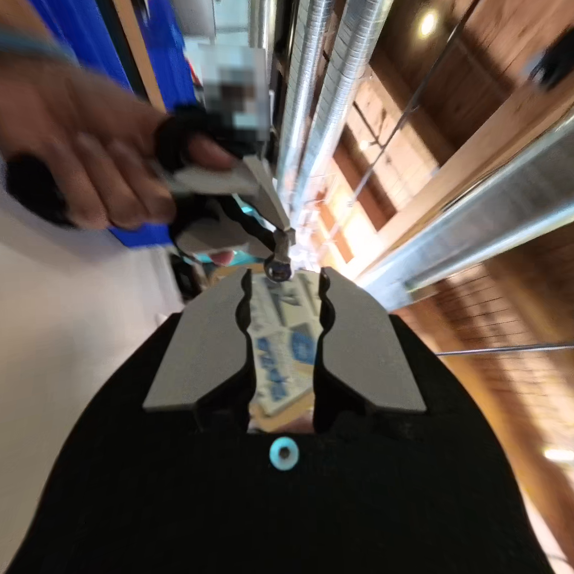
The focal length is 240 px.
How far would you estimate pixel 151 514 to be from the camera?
41 mm

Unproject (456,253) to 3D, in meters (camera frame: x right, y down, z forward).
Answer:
(1.318, -0.258, 1.867)

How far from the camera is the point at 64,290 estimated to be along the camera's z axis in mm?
223

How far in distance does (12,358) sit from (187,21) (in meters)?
4.450

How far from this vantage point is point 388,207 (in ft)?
11.635

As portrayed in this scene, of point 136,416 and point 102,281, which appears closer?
point 136,416

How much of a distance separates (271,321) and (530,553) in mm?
499

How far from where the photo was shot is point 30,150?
0.136 m

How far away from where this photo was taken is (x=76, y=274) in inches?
9.98

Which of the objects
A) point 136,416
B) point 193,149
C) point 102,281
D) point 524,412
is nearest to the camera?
point 136,416

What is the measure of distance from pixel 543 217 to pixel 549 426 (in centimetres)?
248.0

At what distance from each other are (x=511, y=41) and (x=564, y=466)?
3899mm

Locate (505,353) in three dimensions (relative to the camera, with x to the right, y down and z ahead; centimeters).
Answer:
(238.7, 72.9, 262.9)

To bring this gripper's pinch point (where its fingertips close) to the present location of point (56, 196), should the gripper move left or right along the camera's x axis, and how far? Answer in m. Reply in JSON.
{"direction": "left", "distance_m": 0.134}

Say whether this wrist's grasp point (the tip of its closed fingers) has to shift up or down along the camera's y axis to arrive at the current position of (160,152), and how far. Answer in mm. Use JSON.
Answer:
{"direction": "up", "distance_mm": 74}

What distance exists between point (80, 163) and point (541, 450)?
4215mm

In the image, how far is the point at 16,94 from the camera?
135mm

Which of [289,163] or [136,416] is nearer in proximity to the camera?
[136,416]

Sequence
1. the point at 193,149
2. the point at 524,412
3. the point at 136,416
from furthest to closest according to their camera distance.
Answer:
the point at 524,412 > the point at 193,149 > the point at 136,416

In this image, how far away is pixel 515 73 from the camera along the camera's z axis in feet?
6.061

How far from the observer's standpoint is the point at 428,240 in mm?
2064

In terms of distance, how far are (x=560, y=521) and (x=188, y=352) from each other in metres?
4.535

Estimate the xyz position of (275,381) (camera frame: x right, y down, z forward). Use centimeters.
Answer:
(-2.3, 18.8, 47.9)

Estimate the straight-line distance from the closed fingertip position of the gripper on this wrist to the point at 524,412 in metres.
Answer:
3.882

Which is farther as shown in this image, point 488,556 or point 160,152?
point 160,152

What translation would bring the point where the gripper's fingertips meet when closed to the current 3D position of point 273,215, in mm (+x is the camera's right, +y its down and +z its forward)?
(-8, -37, 13)

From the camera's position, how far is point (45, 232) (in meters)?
0.226
